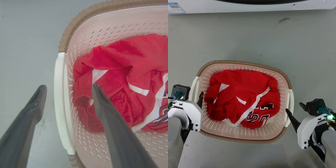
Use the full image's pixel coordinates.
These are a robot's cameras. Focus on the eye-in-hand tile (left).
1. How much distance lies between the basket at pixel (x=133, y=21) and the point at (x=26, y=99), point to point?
around 29 cm
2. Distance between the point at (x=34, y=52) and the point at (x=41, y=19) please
around 9 cm
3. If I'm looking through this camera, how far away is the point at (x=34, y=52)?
around 29 cm
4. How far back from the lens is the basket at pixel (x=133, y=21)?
around 19 cm
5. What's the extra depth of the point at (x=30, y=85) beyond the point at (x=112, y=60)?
around 5 cm
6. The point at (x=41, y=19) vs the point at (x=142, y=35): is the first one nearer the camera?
no
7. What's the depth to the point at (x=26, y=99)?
around 29 cm
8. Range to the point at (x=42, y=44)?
around 29 cm
